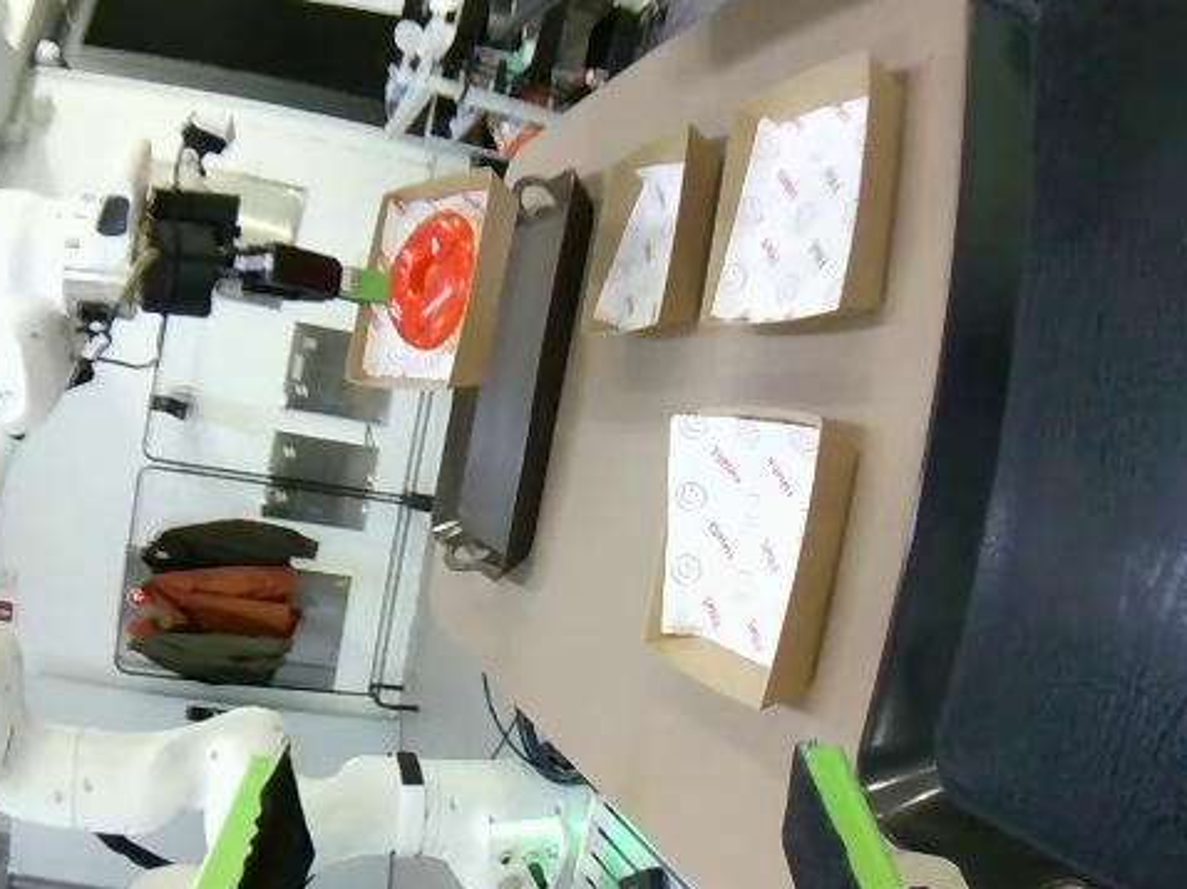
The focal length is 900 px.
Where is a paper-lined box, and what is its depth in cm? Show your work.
Position in the image: (756, 478)
Opposite edges: (732, 699), (767, 413)
Apparent span = sqrt((767 - 732)**2 + (699 - 413)**2) = 288 px
Real span ~ 15.3 cm
Distance = focal length * real span / apparent span = 900 * 15.3 / 288 = 47.8 cm
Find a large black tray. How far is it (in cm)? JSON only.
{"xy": [1093, 718], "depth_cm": 26.7}
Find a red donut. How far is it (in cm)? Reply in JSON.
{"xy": [435, 261], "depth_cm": 56.1}
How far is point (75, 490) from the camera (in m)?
3.871
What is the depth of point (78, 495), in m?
3.878
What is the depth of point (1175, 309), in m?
0.250
